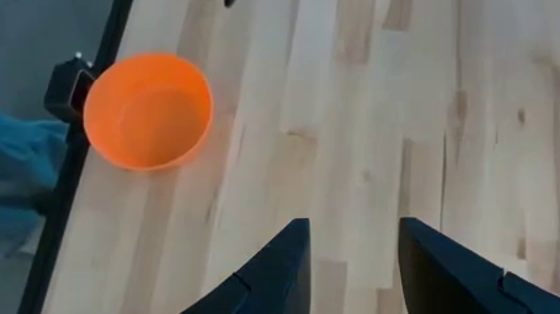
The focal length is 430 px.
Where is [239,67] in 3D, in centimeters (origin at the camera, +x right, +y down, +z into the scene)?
(-4.3, -9.8, 48.1)

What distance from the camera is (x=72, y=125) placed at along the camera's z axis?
457mm

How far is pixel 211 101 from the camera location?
0.424 metres

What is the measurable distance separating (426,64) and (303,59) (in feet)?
0.448

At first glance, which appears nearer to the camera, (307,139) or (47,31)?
(307,139)

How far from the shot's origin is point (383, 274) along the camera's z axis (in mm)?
404

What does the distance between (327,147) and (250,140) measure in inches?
3.14

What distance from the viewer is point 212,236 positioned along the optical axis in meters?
0.424

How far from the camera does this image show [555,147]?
43.6 centimetres

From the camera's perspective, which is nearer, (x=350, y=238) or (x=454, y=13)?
(x=350, y=238)

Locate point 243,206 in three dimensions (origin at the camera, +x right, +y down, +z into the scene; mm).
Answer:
(-35, 49, 431)

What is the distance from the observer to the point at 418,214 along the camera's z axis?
421 mm

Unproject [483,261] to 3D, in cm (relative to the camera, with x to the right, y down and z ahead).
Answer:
(3.8, 2.0, 7.8)

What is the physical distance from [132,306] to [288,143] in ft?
0.699

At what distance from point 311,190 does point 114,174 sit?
0.197 meters

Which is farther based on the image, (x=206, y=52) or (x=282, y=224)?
(x=206, y=52)

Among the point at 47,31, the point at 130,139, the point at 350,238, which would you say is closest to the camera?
the point at 350,238

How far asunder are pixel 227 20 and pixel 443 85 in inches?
9.92

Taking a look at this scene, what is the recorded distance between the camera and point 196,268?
1.360 feet

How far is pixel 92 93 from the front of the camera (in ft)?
1.392

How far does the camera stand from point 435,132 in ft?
1.468

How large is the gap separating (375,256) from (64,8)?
58.46 inches

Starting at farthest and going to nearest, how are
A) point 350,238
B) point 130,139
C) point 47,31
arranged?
point 47,31, point 130,139, point 350,238
